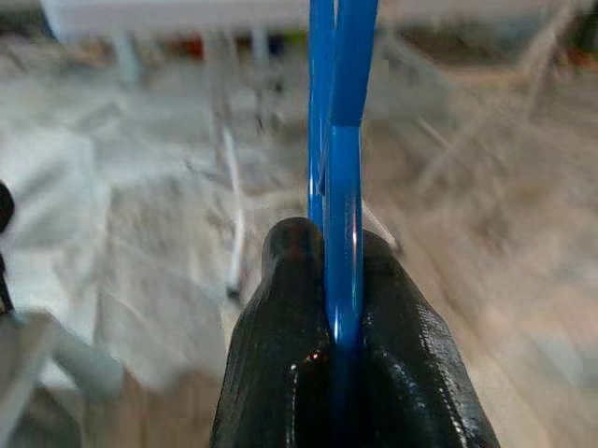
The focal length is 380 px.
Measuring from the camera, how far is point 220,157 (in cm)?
105.8

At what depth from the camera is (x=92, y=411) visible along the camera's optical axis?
2.766 feet

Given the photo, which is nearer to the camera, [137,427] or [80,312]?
[137,427]

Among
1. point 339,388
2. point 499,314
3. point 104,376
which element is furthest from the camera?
point 499,314

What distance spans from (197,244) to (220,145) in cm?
31.4

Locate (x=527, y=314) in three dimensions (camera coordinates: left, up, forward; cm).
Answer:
(-57.0, -23.1, 96.5)

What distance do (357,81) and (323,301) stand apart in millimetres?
37

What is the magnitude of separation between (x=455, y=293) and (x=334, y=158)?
1028 millimetres

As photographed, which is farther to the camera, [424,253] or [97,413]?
[424,253]

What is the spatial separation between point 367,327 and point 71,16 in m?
0.526

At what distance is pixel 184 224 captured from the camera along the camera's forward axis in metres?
1.195

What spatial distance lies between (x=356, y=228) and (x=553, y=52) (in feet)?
4.103

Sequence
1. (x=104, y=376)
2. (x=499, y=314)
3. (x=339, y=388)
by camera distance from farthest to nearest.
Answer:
(x=499, y=314), (x=104, y=376), (x=339, y=388)

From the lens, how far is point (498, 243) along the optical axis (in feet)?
3.663

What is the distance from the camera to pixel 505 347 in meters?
0.909

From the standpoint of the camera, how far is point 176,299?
1.005m

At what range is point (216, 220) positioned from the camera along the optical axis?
1204 millimetres

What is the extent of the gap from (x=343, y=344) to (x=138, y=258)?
1.154 m

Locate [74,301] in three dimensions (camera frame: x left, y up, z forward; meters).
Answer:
(0.608, -0.208, 1.013)

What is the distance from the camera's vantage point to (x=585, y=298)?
39.28 inches

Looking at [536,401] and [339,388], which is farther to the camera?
[536,401]

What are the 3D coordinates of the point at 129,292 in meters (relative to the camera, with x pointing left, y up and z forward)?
(0.466, -0.187, 1.024)

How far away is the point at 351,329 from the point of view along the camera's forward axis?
6.3 cm
